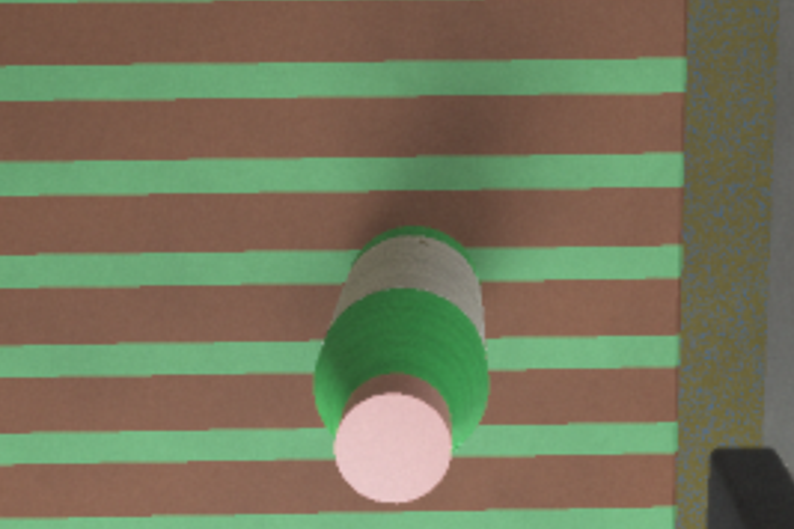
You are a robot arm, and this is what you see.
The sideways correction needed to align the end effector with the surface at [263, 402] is 6.1 centimetres left.
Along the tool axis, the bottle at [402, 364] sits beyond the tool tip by 13.6 centimetres.
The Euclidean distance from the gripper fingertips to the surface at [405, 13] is 25.3 centimetres.
